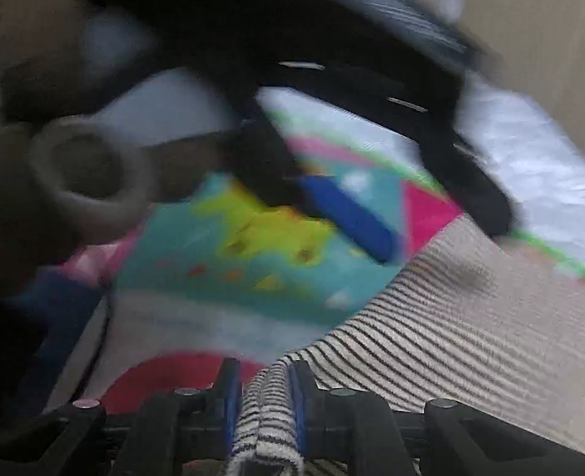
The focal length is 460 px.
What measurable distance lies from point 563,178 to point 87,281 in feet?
1.518

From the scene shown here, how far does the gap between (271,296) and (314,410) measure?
0.164m

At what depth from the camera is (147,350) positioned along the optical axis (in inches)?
8.66

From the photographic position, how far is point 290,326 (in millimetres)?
245

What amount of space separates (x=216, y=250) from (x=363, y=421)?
20.9 cm

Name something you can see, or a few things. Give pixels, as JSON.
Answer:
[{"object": "striped garment", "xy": [504, 313]}]

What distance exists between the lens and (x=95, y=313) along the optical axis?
0.760 feet

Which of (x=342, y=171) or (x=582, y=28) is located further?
(x=582, y=28)

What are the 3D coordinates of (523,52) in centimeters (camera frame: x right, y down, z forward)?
(40.2, -32.1, 68.8)

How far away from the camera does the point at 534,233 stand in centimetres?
35.0

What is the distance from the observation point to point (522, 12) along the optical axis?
67.6 cm

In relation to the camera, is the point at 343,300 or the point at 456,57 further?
the point at 343,300

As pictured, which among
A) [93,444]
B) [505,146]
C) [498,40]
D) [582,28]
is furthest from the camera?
[498,40]

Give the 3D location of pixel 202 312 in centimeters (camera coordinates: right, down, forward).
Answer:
(-4.8, 4.0, 24.3)

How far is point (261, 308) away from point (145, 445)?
0.595 feet

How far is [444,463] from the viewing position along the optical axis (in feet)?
0.239

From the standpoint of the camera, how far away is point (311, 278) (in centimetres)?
27.5

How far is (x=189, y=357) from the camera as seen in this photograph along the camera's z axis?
0.219m
